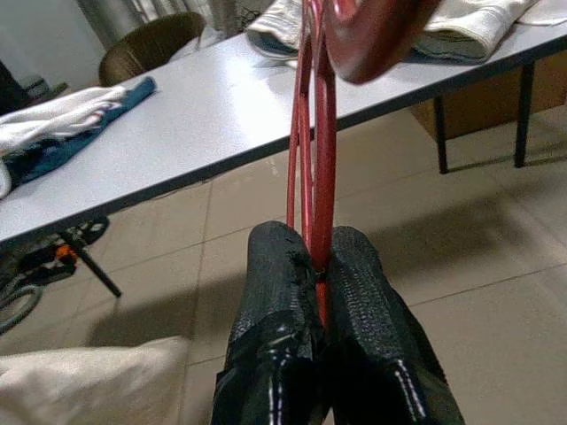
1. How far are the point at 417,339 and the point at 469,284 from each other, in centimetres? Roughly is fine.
roughly 99 cm
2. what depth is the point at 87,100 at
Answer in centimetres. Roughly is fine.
About 66 cm from the camera.
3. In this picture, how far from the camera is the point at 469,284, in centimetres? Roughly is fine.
About 92 cm from the camera.
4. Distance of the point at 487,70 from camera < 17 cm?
No.
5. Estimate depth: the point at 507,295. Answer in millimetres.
The point at 507,295 sits about 869 mm away.
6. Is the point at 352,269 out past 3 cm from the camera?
Yes.
